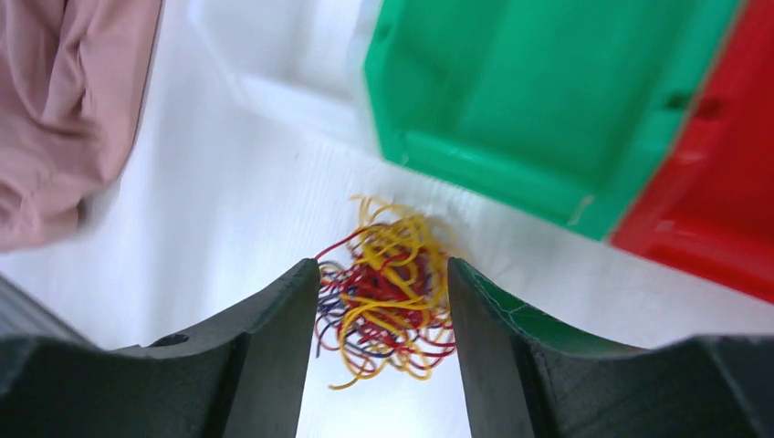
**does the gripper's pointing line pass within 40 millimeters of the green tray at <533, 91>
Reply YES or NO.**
NO.

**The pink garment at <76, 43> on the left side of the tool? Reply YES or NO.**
YES.

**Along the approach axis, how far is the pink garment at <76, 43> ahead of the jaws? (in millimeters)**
257 millimeters.

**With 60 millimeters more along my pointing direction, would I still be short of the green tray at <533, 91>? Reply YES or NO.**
YES.

